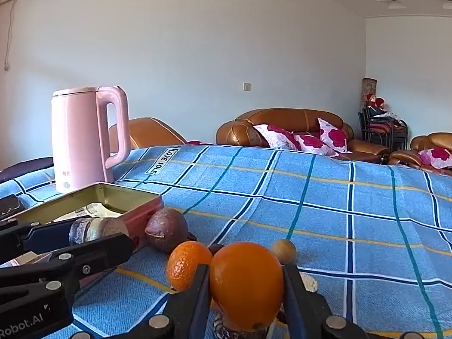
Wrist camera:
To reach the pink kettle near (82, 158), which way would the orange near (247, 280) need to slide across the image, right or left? Left.
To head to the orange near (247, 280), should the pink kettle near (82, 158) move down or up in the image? Down.
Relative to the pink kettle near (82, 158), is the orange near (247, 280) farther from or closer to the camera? Closer.
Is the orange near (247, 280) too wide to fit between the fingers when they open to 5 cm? No.
